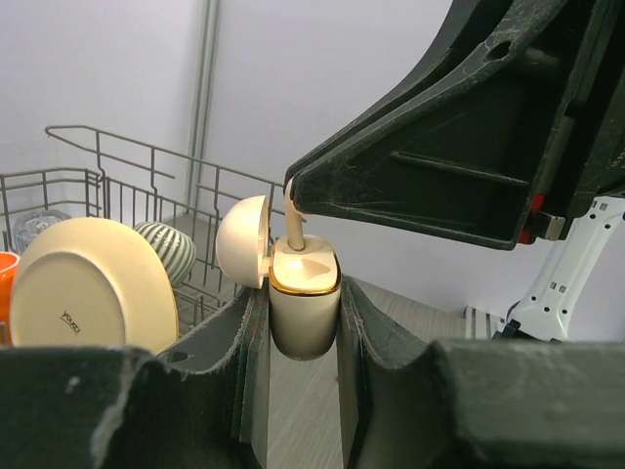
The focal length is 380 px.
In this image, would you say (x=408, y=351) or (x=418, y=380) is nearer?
(x=418, y=380)

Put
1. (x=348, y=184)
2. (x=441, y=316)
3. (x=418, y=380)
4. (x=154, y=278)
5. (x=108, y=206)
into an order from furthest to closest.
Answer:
(x=441, y=316) → (x=108, y=206) → (x=154, y=278) → (x=348, y=184) → (x=418, y=380)

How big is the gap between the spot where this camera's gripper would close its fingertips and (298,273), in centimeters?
3.4

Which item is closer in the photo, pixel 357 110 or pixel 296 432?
pixel 296 432

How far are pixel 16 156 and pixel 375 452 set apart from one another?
714 mm

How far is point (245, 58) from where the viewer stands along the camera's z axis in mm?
855

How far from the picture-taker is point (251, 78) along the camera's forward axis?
33.95 inches

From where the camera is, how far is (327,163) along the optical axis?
12.7cm

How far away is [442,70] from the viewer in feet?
0.49

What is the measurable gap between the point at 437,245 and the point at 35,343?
698 millimetres

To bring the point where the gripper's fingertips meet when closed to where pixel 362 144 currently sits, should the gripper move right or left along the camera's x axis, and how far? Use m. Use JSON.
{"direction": "right", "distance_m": 0.020}

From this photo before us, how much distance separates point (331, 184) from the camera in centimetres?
12.9

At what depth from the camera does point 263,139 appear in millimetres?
890

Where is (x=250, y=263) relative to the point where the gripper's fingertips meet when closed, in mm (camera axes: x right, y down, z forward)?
(-15, -11, -39)

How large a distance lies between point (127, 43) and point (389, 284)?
0.71 m

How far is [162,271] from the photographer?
1.088 ft

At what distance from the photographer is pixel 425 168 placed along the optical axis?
0.13 meters

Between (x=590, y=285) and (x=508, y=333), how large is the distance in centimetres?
37.0

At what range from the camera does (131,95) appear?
28.93 inches

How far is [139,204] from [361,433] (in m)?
0.87

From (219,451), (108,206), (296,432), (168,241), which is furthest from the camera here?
(108,206)

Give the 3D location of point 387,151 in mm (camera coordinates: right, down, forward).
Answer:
(25, -28, 129)

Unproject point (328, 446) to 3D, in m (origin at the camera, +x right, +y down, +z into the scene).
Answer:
(0.017, 0.241, 0.438)

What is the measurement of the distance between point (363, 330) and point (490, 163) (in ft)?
0.27

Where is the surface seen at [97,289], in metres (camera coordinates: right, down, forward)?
(-0.185, 0.045, 0.325)

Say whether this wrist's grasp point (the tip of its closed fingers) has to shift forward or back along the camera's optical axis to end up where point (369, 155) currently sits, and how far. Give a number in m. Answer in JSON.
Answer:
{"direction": "back", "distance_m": 0.021}

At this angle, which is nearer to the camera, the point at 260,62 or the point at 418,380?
the point at 418,380
